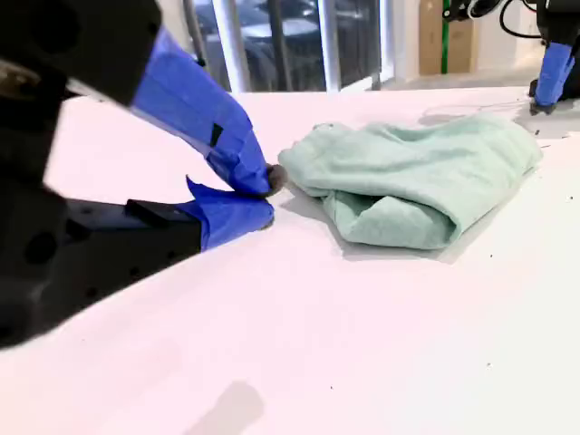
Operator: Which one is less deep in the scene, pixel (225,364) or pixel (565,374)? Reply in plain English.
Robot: Looking at pixel (225,364) and pixel (565,374), what sits nearer the lens is pixel (565,374).
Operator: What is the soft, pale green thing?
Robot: a piece of cloth
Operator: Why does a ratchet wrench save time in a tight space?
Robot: It can keep turning a bolt with short back-and-forth swings, without being taken off and refitted.
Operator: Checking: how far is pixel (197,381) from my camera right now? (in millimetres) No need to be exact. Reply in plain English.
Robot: Along the camera's viewing axis, pixel (197,381) is 153 mm out.
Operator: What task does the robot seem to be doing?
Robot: handling or folding fabric
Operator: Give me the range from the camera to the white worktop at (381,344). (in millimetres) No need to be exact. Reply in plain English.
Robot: The depth at the white worktop at (381,344) is 160 mm.
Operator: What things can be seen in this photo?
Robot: gripper, cloth, white table, windows, cardboard box, another robot arm
